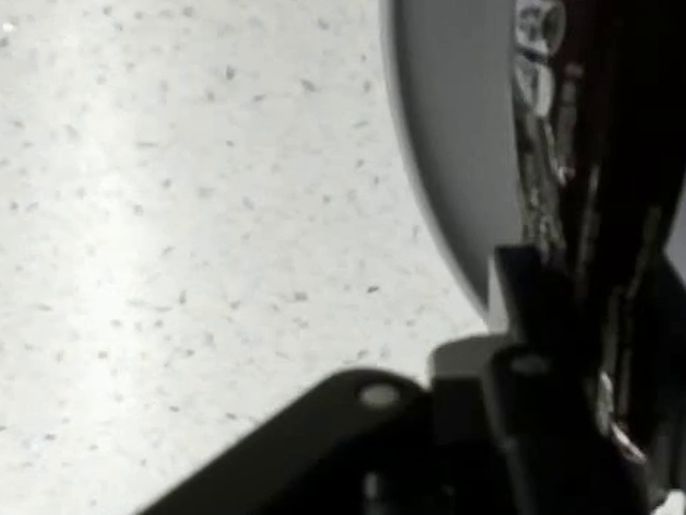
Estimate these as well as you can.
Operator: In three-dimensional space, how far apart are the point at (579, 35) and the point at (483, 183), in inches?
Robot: approximately 3.4 in
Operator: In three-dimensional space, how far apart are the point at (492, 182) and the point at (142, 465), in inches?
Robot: approximately 4.9 in
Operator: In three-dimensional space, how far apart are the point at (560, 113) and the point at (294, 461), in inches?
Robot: approximately 2.3 in
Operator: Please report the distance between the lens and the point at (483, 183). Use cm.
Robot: approximately 21.6 cm
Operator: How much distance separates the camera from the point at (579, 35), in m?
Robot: approximately 0.130 m
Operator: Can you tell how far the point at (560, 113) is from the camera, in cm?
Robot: approximately 13.6 cm
